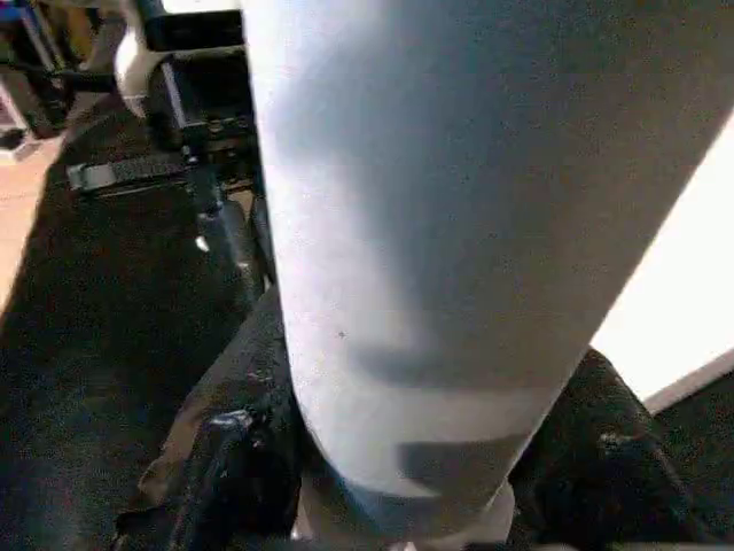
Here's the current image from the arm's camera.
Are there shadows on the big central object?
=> Yes, dark shadows fall across its surface.
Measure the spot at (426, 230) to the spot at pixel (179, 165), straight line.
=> Just about 27.0 cm.
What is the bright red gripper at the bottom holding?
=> The gripper is black, not red.
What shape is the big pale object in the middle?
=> Cylindrical
